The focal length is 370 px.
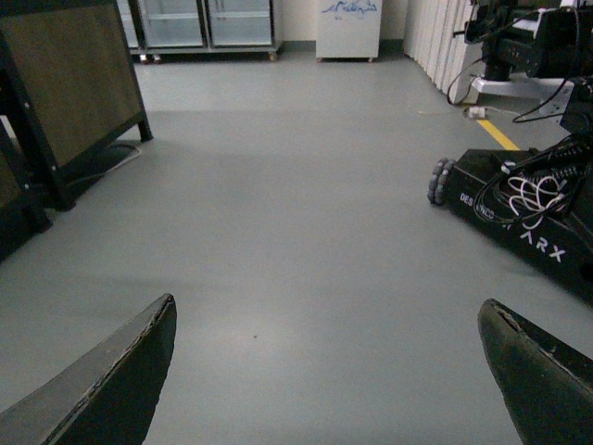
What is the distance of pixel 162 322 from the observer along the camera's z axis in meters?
0.089

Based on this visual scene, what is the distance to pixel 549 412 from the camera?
2.96 inches

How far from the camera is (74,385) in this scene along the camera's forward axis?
0.067 m

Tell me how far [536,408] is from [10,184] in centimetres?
133.5

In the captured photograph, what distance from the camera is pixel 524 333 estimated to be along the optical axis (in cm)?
8.2

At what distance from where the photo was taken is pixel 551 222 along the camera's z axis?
79.5cm

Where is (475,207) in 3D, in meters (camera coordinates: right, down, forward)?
(0.448, -0.050, 0.921)

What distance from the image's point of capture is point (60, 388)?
6.7 cm

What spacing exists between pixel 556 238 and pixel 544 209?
6.8 centimetres

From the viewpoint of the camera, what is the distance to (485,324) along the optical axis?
9.6 centimetres

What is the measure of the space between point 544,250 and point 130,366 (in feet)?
3.094

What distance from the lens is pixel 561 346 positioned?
0.078m

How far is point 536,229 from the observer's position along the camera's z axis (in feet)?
2.693

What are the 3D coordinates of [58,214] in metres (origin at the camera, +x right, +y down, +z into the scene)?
(-0.787, -0.041, 1.211)

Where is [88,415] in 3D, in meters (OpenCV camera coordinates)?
(-0.037, 0.033, 0.064)

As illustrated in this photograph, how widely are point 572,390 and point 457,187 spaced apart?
3.321 feet
